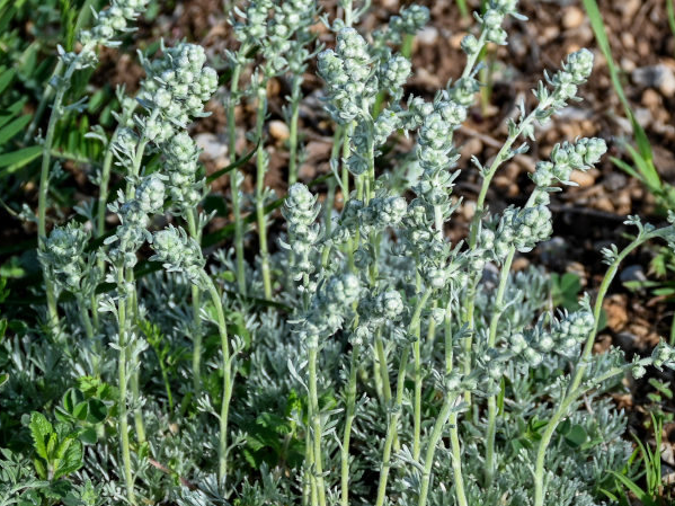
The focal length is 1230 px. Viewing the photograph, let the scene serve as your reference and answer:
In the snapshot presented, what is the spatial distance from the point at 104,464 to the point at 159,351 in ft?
1.12

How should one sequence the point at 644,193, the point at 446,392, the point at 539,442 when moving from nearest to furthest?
1. the point at 446,392
2. the point at 539,442
3. the point at 644,193

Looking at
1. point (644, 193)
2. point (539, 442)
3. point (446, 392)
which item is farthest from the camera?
point (644, 193)

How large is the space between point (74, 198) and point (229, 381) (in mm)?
1502

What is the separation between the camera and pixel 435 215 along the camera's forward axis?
2.59 meters

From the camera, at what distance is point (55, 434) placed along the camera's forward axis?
3.02 metres

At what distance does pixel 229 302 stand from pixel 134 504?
0.72 m

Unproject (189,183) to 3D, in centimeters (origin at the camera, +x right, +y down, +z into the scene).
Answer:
(-33, -16, 282)

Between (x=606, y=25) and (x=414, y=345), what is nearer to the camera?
(x=414, y=345)

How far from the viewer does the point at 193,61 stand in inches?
105

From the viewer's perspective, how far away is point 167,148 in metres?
2.78

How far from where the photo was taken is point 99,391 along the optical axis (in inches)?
124

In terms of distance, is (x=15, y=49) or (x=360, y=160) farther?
(x=15, y=49)

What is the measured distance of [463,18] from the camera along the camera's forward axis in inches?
196

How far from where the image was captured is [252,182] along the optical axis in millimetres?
4426

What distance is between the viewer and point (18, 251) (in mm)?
4036

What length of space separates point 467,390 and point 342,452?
1.28 feet

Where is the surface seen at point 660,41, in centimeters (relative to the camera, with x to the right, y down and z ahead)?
(131, -86, 493)

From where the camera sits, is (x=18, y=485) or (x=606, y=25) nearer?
(x=18, y=485)

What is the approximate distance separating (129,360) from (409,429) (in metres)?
0.76

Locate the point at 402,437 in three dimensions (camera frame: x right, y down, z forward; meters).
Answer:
(0.18, 0.50, 3.30)

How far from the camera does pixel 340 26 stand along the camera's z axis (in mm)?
2846

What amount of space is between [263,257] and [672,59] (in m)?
2.12
